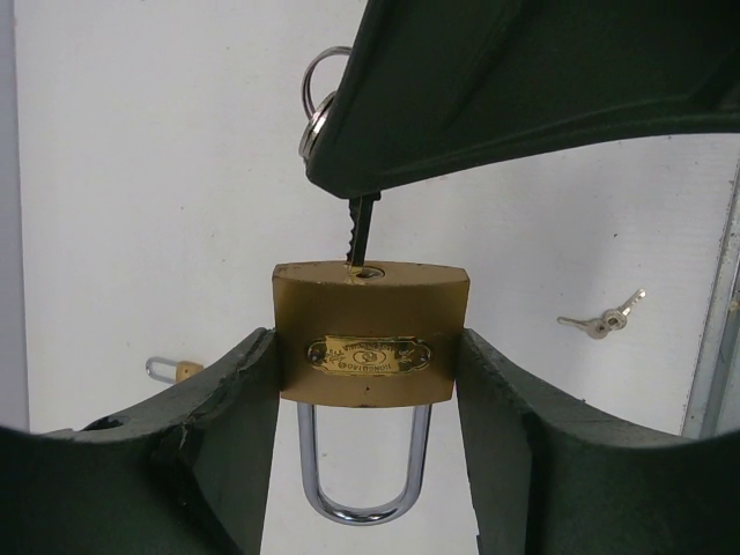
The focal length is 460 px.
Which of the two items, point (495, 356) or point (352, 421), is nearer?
point (495, 356)

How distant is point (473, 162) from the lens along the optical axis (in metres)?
0.100

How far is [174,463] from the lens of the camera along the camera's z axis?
0.065 meters

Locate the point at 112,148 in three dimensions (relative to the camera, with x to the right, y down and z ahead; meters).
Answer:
(-0.272, -0.141, 0.474)

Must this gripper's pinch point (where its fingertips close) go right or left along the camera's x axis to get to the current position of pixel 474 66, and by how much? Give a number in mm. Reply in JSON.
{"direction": "right", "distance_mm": 20}

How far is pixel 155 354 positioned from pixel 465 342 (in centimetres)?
44.7

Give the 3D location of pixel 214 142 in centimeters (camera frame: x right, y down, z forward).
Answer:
(-14.8, -13.2, 42.7)

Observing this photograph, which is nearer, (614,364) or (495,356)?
(495,356)

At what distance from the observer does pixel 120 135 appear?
0.468 metres

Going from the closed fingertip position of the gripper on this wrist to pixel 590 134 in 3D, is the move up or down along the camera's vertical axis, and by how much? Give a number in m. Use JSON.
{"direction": "up", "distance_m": 0.047}

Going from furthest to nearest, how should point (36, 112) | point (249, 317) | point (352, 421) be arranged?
point (36, 112)
point (249, 317)
point (352, 421)

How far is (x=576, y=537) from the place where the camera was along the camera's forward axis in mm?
63

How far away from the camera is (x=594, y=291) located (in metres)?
0.324

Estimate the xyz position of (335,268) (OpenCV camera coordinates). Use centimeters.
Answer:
(-1.0, -0.4, 13.5)

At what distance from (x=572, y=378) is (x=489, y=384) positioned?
27.3 centimetres

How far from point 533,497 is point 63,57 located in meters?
0.613

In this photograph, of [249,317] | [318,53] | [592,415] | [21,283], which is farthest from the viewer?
[21,283]

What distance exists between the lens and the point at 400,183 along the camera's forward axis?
0.358ft

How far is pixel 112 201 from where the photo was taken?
484mm

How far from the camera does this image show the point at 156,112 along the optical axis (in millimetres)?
448

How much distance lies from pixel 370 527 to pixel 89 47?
0.559m

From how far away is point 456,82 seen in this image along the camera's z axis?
3.60 inches

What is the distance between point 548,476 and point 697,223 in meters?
0.307

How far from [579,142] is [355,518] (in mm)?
165

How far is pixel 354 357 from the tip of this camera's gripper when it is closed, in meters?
0.016

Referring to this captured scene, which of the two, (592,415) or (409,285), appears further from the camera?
(409,285)

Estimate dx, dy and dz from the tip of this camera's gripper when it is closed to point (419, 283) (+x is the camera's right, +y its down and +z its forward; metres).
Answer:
(0.014, -0.018, -0.021)
